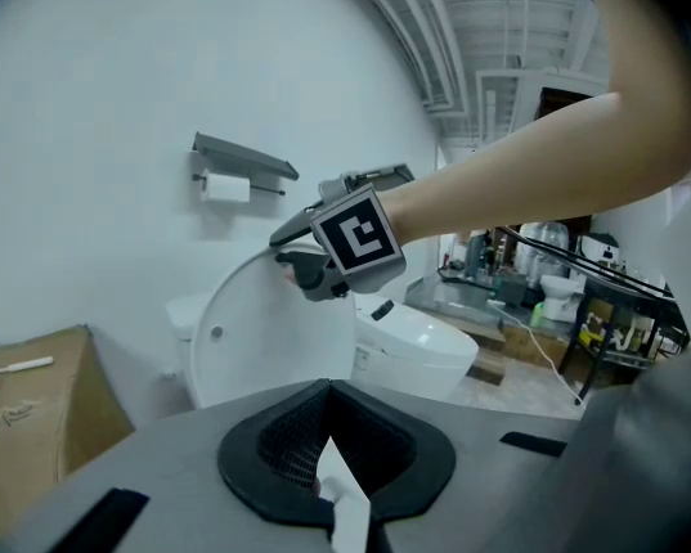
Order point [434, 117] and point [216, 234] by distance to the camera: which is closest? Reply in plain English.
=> The closer one is point [216, 234].
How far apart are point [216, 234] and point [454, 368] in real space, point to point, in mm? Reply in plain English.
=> The distance is about 935 millimeters.
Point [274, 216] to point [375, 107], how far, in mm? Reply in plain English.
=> Roughly 990 millimeters.
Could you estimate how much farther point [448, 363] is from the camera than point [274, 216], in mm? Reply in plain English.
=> Roughly 90 millimeters.
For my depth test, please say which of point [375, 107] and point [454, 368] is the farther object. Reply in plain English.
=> That's point [375, 107].
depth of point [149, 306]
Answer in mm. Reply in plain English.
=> Roughly 323 millimeters from the viewpoint.
